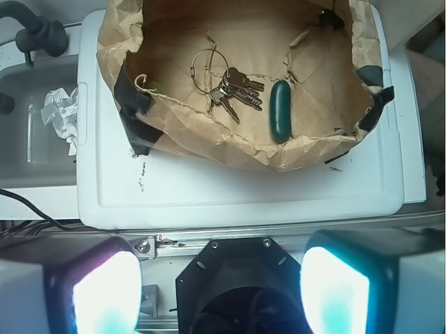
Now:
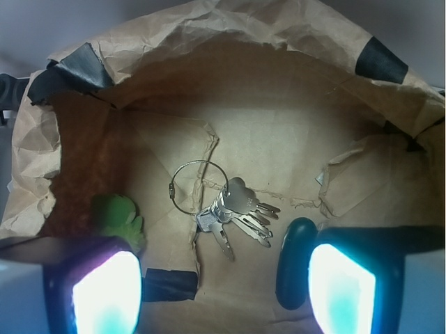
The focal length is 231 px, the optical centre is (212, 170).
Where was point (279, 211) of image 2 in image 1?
[263, 85]
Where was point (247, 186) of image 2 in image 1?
[239, 71]
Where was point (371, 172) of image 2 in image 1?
[316, 52]
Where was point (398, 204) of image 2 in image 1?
[337, 68]
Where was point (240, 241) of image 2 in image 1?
[241, 108]
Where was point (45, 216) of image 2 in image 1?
[139, 44]
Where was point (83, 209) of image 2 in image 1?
hidden
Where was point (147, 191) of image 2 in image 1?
[170, 85]
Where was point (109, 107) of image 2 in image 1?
hidden
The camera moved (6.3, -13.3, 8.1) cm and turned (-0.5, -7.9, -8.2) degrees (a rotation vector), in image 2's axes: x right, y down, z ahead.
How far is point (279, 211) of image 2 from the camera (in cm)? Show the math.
Match in image 1: (263, 85)
Lens distortion: small
Corrected for the turn = (263, 85) rotated by (0.5, 7.9, 8.2) degrees = (310, 90)
Disparity in y = 90 - 211 = -121 px
Pixels from centre = 90 - 170 = -80 px
Depth = (focal length * move down - pixels from centre * move ahead) / disparity = (231 * (-13.3) - (-80) * 8.1) / (-121) = (-3072.3 - (-648)) / (-121) = -2424.3 / (-121) = 20.0 cm
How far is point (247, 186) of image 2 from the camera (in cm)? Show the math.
Match in image 1: (239, 71)
Lens distortion: small
Corrected for the turn = (239, 71) rotated by (0.5, 7.9, 8.2) degrees = (287, 73)
Disparity in y = 73 - 186 = -113 px
Pixels from centre = 73 - 170 = -97 px
Depth = (focal length * move down - pixels from centre * move ahead) / disparity = (231 * (-13.3) - (-97) * 8.1) / (-113) = (-3072.3 - (-785.7)) / (-113) = -2286.6 / (-113) = 20.2 cm
